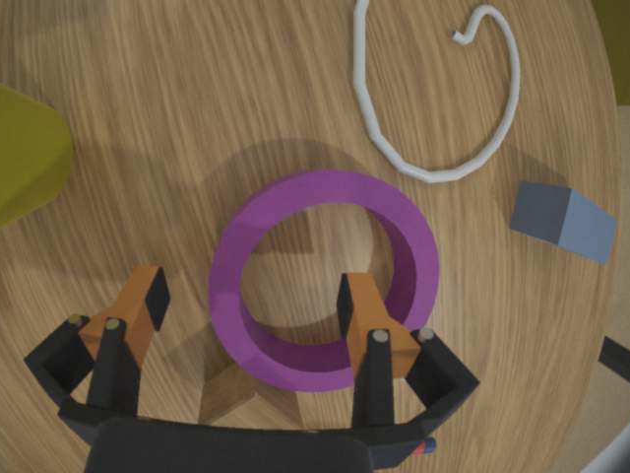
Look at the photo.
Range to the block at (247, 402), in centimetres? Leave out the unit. 12.2
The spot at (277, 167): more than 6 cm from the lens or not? yes
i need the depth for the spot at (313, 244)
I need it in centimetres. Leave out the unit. 14.9
